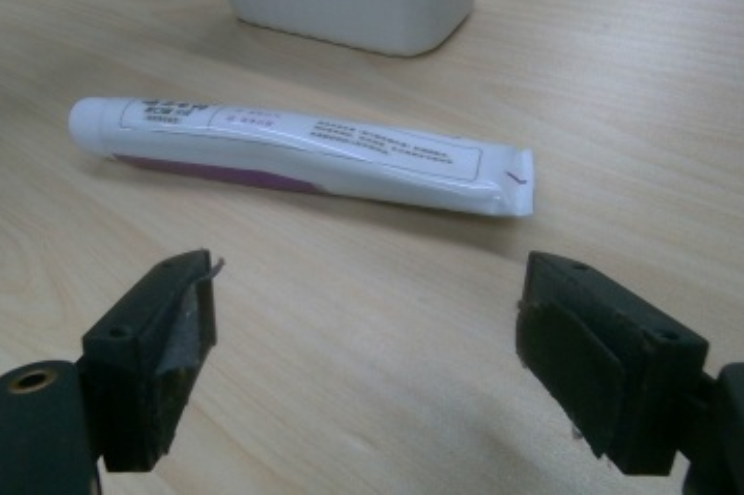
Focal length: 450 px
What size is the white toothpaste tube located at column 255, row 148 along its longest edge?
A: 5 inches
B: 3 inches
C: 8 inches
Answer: C
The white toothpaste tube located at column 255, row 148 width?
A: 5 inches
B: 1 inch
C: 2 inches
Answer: B
